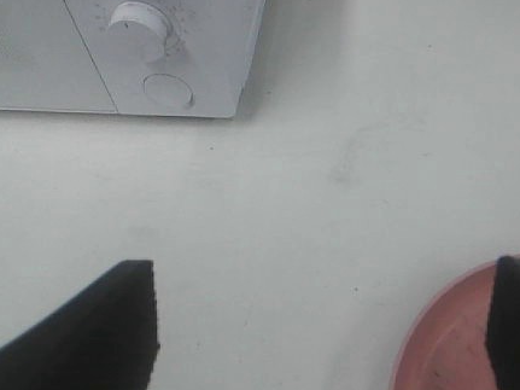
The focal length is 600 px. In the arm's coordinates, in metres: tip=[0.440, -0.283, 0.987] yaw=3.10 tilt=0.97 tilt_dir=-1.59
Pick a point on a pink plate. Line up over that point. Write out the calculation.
Pink plate: at (454, 362)
Where the gripper would land: below the image
Error right in the image ≈ 0.075 m
Error up in the image ≈ 0.053 m
Image right, in the arm's axes = (cos(yaw), sin(yaw)) = (cos(3.10), sin(3.10)) = (-0.999, 0.042)
Image up, in the arm's axes = (-sin(yaw), cos(yaw)) = (-0.042, -0.999)
Move = error right × image right + error up × image up = 0.075 × (-0.999, 0.042) + 0.053 × (-0.042, -0.999) = (-0.077, -0.050) m
New position = tip + move = (0.440, -0.283) + (-0.077, -0.050) = (0.363, -0.333) m
Length of the move = √((-0.077)² + (-0.050)²) = 0.092 m
Already lined up (within 0.02 m)? 0.092 ≥ 0.02, so no
